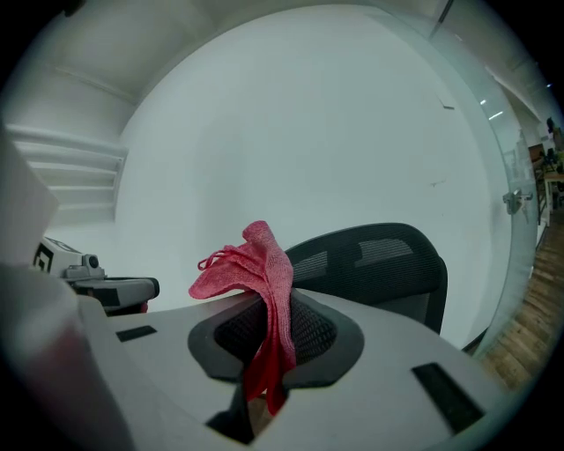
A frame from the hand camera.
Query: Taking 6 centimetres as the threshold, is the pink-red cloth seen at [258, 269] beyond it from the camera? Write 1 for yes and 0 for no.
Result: 1
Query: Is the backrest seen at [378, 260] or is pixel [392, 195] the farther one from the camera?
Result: Pixel [392, 195].
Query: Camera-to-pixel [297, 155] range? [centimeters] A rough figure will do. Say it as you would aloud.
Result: Thirty-six centimetres.
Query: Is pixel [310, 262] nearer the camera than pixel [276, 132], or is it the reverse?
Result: Pixel [310, 262].
